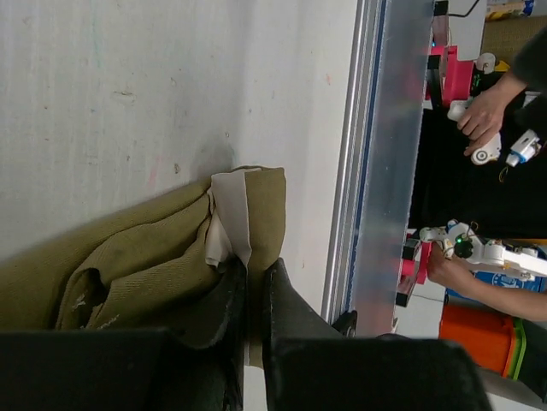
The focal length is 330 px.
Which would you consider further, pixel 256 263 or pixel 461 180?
pixel 461 180

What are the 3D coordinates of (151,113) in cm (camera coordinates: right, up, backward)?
(-3.9, 2.9, -10.2)

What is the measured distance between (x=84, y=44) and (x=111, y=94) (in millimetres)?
13

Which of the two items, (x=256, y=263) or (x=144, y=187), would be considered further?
(x=256, y=263)

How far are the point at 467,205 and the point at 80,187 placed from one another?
45.30 inches

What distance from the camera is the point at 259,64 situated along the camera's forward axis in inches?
6.04

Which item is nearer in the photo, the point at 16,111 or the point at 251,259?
the point at 16,111

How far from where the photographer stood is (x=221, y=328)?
0.256 feet

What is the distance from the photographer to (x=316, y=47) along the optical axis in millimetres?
209

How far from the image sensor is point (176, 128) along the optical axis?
4.42 inches

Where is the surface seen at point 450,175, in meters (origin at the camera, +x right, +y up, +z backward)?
(0.542, 0.102, -1.044)

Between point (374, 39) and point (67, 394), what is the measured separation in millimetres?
360

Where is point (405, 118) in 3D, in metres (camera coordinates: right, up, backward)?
(0.210, 0.149, -0.551)

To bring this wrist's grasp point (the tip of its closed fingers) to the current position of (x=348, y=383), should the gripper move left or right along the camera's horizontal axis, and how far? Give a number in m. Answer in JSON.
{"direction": "right", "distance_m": 0.016}

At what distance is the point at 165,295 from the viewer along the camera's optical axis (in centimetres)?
9.7

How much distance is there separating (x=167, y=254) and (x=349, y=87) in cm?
22.9

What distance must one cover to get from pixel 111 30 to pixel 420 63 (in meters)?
0.679

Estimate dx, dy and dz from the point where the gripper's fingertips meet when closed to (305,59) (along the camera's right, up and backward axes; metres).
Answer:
(0.024, 0.113, -0.049)

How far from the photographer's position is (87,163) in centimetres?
8.6

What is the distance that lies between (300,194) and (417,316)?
217.2 centimetres

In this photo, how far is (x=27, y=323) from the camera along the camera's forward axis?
0.236 feet

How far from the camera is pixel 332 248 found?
29.2 centimetres

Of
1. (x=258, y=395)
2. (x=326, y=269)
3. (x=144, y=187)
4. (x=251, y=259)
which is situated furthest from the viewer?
(x=326, y=269)

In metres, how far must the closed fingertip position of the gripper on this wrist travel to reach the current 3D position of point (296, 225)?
0.073

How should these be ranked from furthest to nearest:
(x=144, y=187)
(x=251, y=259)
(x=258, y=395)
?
(x=258, y=395)
(x=251, y=259)
(x=144, y=187)

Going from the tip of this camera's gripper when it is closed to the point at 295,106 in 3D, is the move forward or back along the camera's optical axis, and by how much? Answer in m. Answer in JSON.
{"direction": "forward", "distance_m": 0.045}

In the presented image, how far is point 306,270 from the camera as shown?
0.246 m
